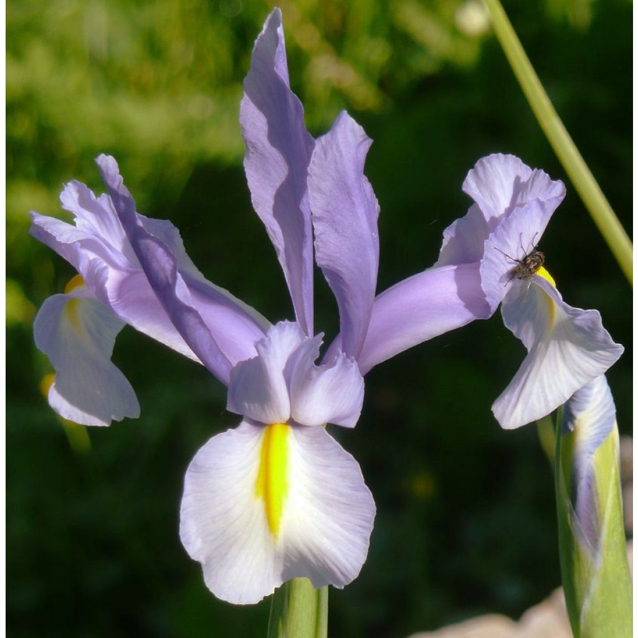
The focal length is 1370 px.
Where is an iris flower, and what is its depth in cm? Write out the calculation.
Location: (263, 367)
Edge pixels: (267, 19), (271, 590)
Apparent size = sqrt((271 - 267)**2 + (590 - 19)**2) = 571 px
Real size ~ 9.9 cm
Depth = focal length * real size / apparent size = 1370 * 9.9 / 571 = 23.8 cm
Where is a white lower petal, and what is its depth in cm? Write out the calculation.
Location: (298, 527)
Edge pixels: (182, 517), (373, 509)
Apparent size = sqrt((373 - 182)**2 + (517 - 509)**2) = 191 px
Real size ~ 3.1 cm
Depth = focal length * real size / apparent size = 1370 * 3.1 / 191 = 22.2 cm
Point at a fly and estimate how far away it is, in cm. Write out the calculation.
Location: (525, 263)
Edge pixels: (508, 283), (538, 233)
Apparent size = sqrt((538 - 508)**2 + (283 - 233)**2) = 58 px
Real size ~ 1.0 cm
Depth = focal length * real size / apparent size = 1370 * 1.0 / 58 = 23.6 cm
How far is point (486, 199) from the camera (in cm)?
24.8
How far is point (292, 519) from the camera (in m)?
0.22
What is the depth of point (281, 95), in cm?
23.9
